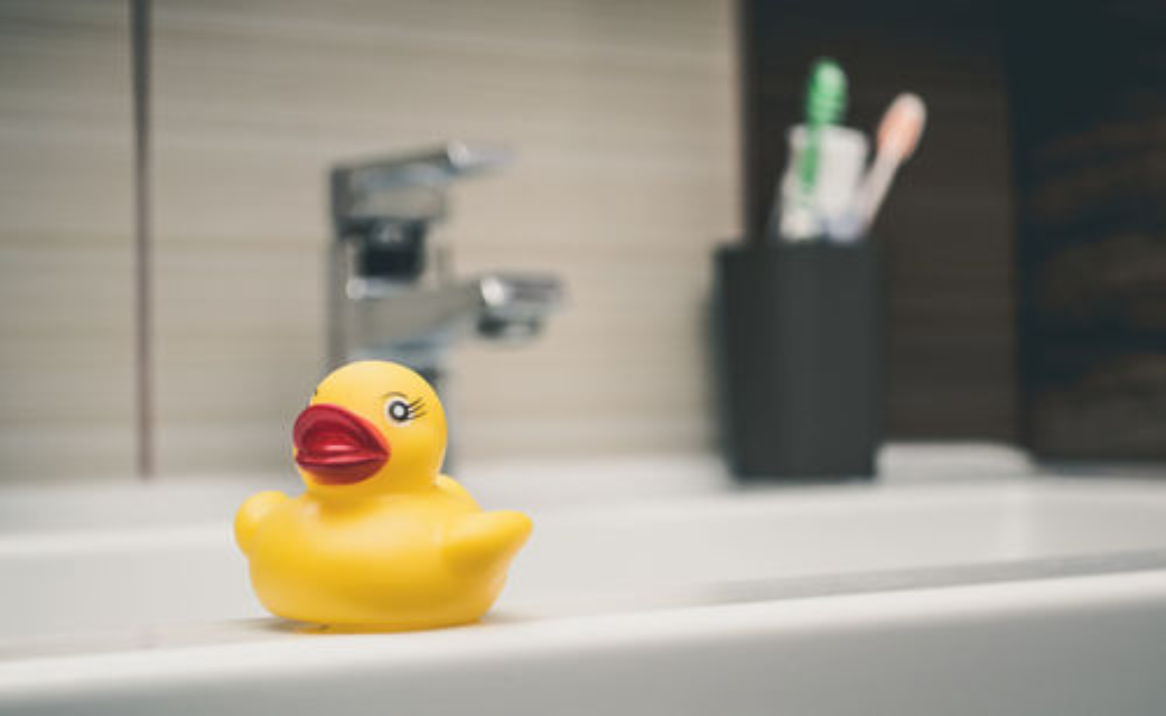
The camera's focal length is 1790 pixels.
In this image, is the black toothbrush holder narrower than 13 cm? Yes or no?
Yes.

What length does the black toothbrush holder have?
Approximately 9.5 cm.

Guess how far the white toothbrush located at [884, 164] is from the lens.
Approximately 76.0 cm.

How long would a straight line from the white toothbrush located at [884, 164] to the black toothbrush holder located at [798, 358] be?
Approximately 10.0 cm.

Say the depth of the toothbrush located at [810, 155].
Approximately 72.2 cm.

